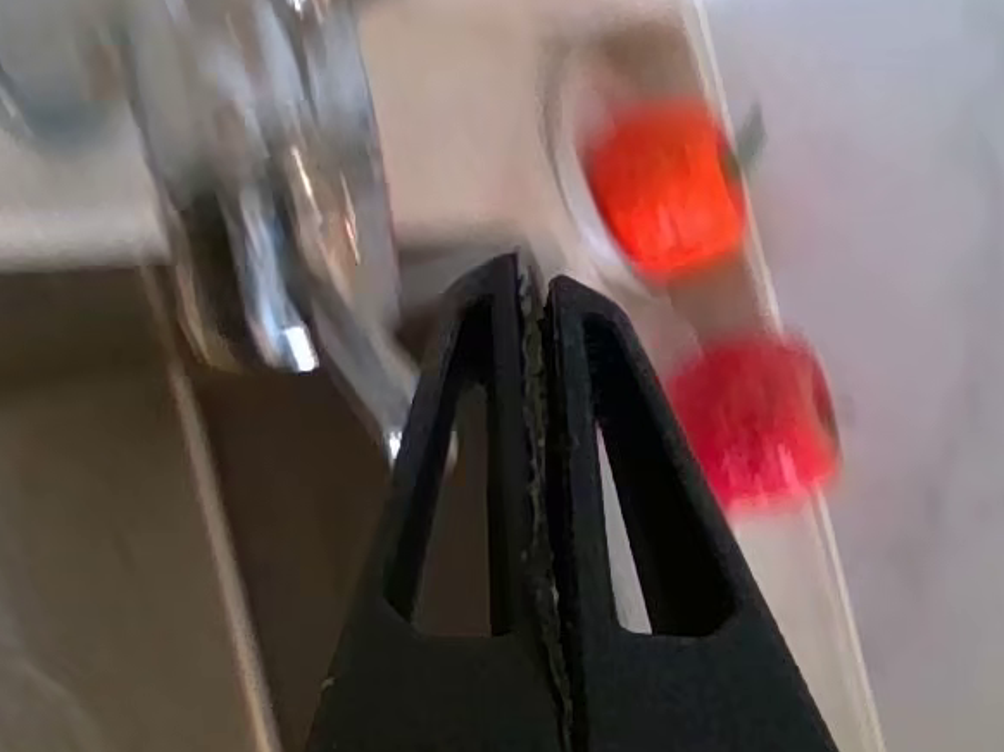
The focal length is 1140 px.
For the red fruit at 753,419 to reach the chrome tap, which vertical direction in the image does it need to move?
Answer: Up.
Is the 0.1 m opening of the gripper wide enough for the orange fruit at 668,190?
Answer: Yes.
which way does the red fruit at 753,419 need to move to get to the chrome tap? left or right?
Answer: Left.
